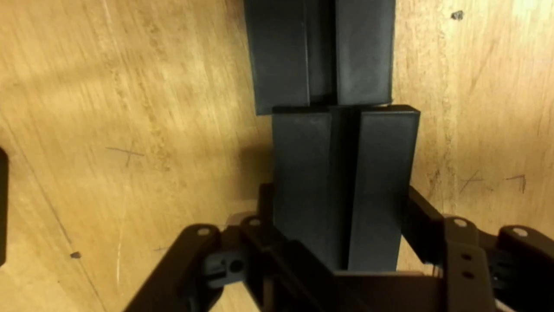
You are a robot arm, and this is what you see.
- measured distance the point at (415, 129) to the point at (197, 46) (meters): 0.11
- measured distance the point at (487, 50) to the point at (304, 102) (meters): 0.10
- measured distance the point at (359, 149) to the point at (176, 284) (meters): 0.09
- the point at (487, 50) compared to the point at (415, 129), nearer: point at (415, 129)
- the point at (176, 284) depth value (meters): 0.09
